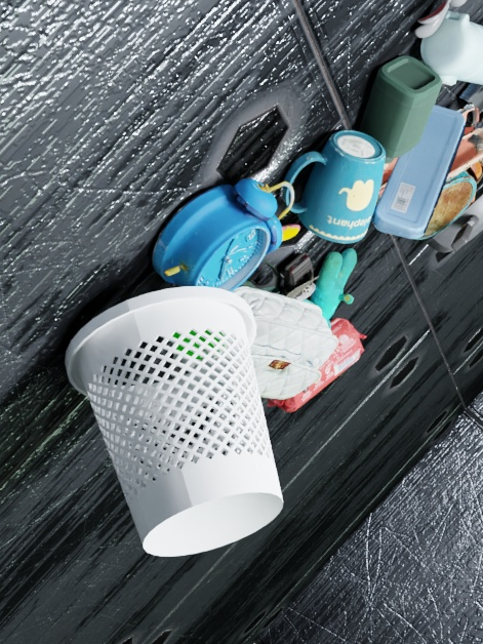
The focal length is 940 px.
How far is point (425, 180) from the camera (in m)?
1.099
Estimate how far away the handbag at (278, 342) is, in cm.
113.9
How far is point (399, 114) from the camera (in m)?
1.024
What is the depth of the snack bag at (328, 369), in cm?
140.6
